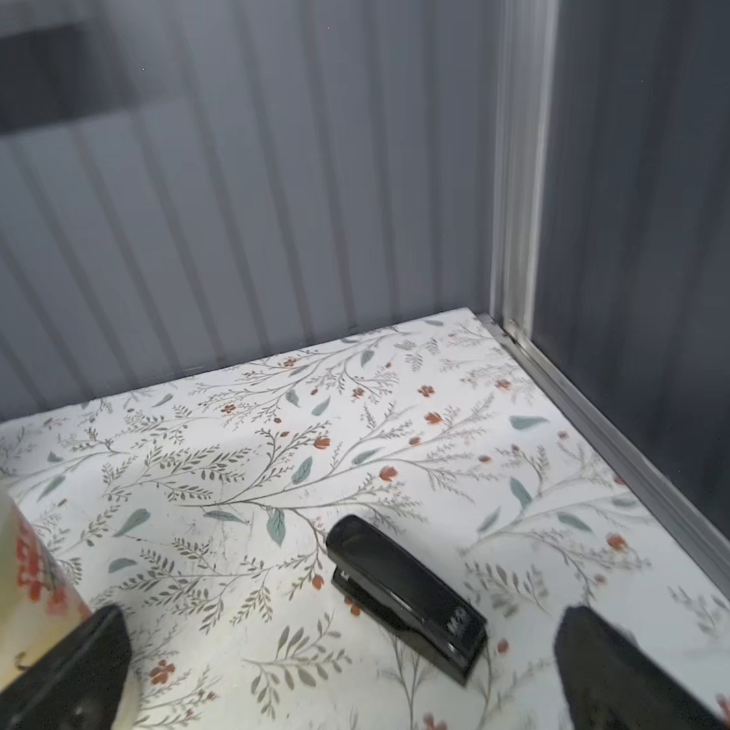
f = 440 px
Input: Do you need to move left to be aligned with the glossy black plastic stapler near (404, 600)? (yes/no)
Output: No.
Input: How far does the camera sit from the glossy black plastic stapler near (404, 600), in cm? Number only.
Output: 24.3
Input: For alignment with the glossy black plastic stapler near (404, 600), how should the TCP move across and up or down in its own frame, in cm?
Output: right 2.8, down 12.1
